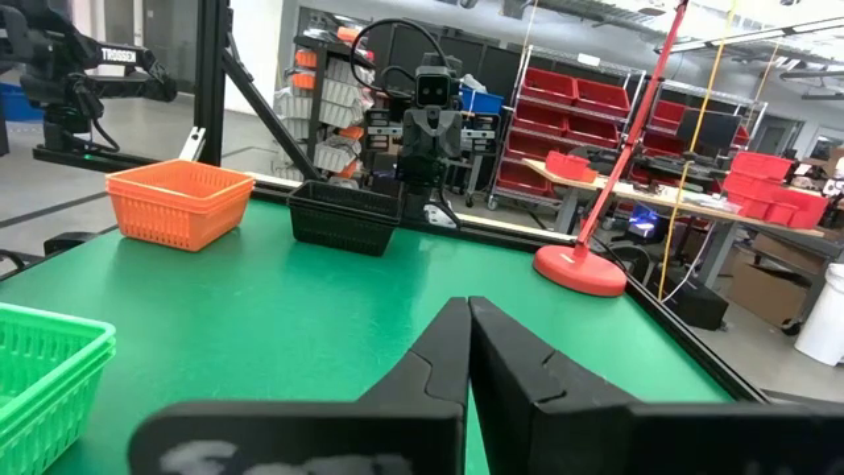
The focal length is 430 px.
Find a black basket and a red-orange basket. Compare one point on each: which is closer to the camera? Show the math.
Black basket: at (344, 218), depth ~ 56.2 cm
Red-orange basket: at (180, 198), depth ~ 45.0 cm
Depths: 45.0 < 56.2
Closer to the camera: red-orange basket
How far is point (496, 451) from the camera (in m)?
0.079
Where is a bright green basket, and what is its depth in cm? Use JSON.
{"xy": [57, 347], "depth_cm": 22.7}
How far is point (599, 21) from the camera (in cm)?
385.4
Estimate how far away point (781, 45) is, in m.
3.724
